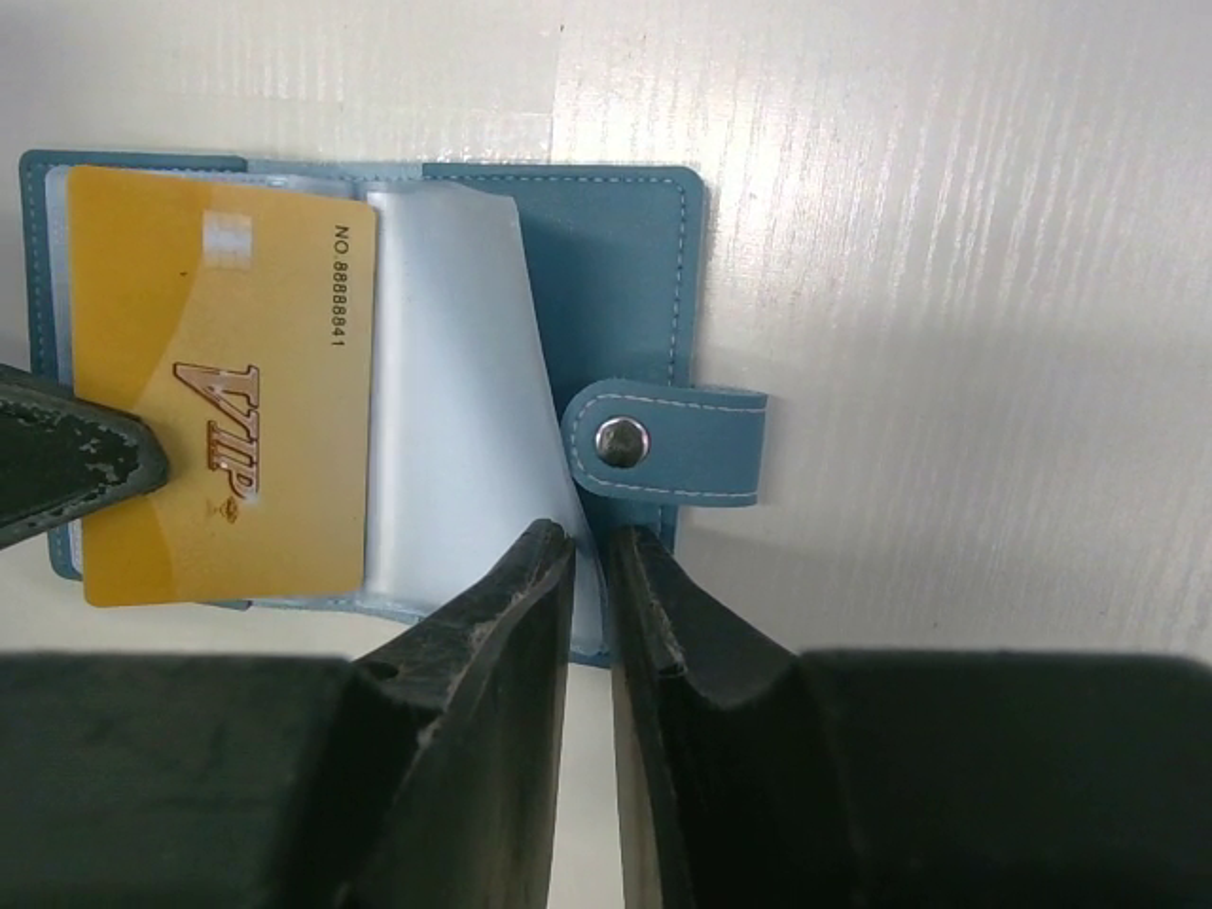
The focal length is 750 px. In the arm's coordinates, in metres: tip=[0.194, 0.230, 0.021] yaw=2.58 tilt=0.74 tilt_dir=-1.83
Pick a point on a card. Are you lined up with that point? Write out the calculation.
Card: pixel (224, 298)
Spot straight below the gripper: (596, 540)
Error right in the picture ≈ -0.067 m
Error up in the picture ≈ 0.048 m
Picture right, in the arm's axes = (cos(yaw), sin(yaw)) = (cos(2.58), sin(2.58)) = (-0.846, 0.533)
Picture up, in the arm's axes = (-sin(yaw), cos(yaw)) = (-0.533, -0.846)
Move = error right × picture right + error up × picture up = -0.067 × (-0.846, 0.533) + 0.048 × (-0.533, -0.846) = (0.031, -0.076) m
Target = tip + move = (0.194, 0.230) + (0.031, -0.076) = (0.225, 0.154) m
Length of the move = √(0.031² + (-0.076)²) = 0.082 m
Lined up (within 0.02 m)? 0.082 ≥ 0.02, so no
